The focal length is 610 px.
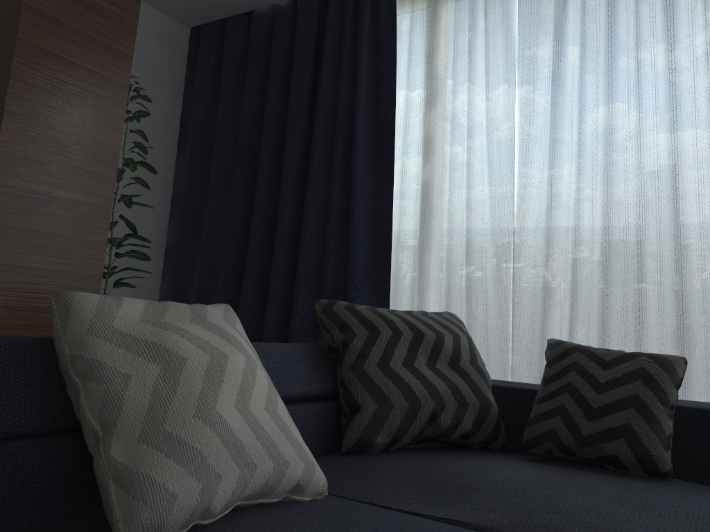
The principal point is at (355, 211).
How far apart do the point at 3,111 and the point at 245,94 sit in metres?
1.81

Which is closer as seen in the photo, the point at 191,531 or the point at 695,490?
the point at 191,531

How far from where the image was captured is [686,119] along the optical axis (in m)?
2.49

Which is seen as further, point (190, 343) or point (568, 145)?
point (568, 145)

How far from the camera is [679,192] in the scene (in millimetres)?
2411

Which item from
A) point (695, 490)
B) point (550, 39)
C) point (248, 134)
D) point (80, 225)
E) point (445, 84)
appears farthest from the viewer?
point (248, 134)

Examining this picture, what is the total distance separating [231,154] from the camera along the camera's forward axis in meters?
3.74

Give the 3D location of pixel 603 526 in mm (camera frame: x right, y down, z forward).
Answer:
(469, 596, 1156)

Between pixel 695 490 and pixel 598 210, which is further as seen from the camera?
pixel 598 210

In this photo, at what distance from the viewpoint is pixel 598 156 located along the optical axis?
2.68 meters

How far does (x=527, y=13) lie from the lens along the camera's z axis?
116 inches

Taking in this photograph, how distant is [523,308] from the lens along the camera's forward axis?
2.70 metres

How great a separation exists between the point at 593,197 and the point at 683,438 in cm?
117

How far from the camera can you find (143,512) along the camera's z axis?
0.89 meters

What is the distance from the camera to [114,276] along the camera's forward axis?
354cm

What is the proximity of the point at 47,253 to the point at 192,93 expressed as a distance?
213 cm

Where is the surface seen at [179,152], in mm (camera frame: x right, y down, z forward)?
(-1139, -380, 3967)

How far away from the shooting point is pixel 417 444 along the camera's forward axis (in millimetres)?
1838

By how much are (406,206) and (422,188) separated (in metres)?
0.14

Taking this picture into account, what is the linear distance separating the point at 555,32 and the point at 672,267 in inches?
45.7

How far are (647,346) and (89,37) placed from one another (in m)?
2.45

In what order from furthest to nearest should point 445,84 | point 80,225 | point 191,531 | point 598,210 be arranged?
point 445,84, point 598,210, point 80,225, point 191,531

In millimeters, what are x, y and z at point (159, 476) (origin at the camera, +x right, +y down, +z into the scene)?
(-299, 405, 936)
